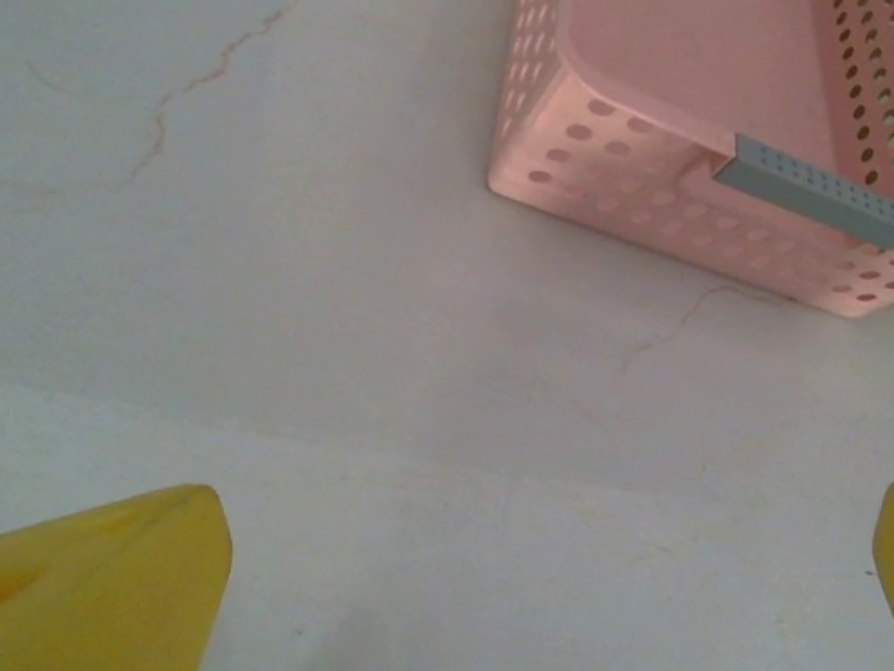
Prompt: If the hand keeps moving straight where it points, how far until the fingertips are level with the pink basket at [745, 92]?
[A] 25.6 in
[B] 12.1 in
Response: B

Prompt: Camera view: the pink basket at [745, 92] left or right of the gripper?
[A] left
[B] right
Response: B

